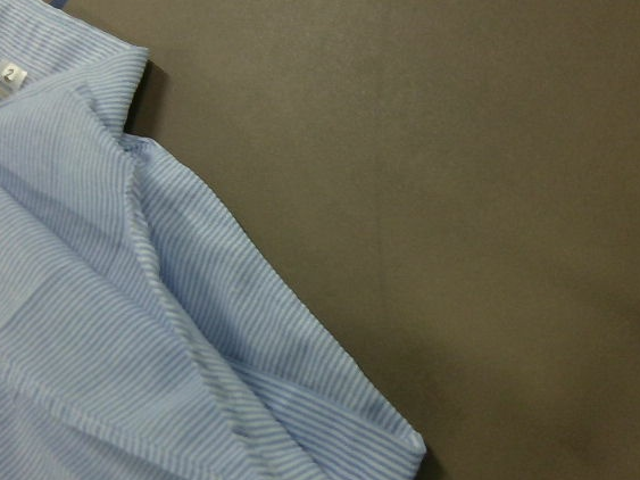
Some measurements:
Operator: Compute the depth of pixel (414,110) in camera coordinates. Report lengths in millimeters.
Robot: about 197 millimeters
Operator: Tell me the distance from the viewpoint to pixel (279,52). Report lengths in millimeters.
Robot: about 224 millimeters
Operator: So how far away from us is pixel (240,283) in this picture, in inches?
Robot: about 7.9 inches
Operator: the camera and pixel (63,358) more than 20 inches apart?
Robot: no
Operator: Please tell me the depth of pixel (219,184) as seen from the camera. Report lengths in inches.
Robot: about 8.7 inches
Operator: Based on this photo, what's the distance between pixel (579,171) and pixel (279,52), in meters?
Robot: about 0.129 meters
